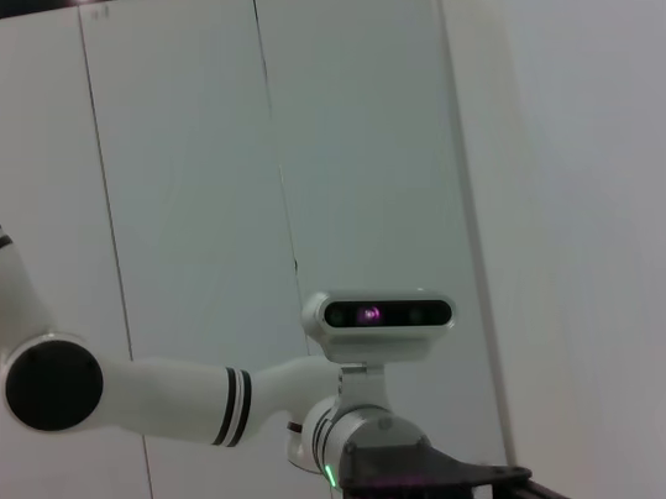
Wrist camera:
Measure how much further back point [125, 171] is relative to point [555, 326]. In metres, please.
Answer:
0.5 metres.
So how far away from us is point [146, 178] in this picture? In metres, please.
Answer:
1.7 metres.
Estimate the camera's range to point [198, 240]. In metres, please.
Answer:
1.7 metres.
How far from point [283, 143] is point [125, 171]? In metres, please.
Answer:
0.4 metres.
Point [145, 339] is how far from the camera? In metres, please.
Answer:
1.6 metres.
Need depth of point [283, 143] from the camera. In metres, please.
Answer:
1.7 metres.
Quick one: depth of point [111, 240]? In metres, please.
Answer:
1.7 metres.
